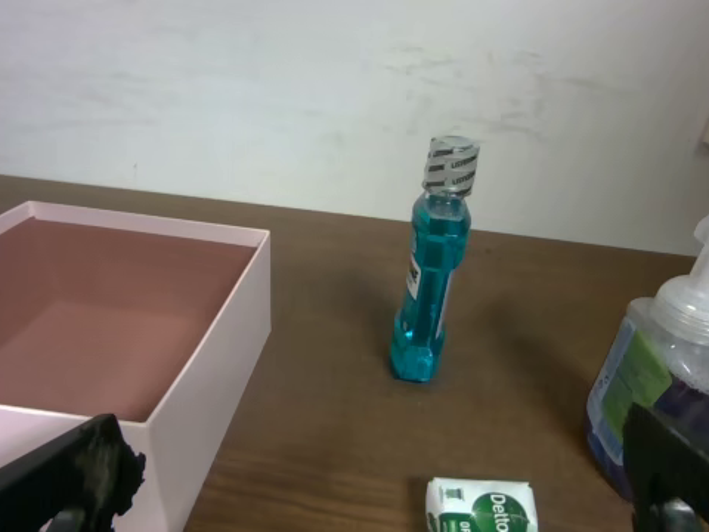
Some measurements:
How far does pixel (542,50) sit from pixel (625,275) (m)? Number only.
0.269
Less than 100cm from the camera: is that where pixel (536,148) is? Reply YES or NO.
YES
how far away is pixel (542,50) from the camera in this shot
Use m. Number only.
0.518
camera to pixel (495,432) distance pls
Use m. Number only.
0.325
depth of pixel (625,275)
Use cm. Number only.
54.9
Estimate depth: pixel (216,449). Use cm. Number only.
29.2
